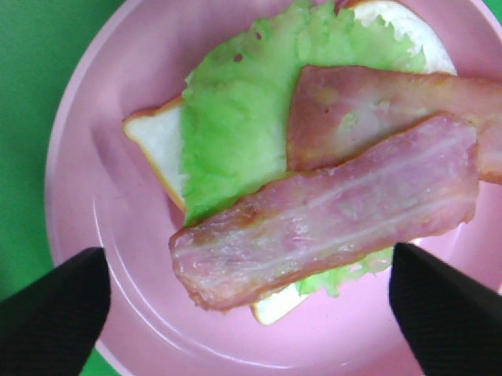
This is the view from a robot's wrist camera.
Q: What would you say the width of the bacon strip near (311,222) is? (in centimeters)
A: About 4.4 cm.
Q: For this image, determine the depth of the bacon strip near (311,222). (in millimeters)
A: About 159 mm.
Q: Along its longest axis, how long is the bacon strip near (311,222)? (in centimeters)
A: About 13.3 cm.
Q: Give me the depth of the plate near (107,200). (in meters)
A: About 0.162 m.
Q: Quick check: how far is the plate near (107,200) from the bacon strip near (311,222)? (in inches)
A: About 3.4 in.
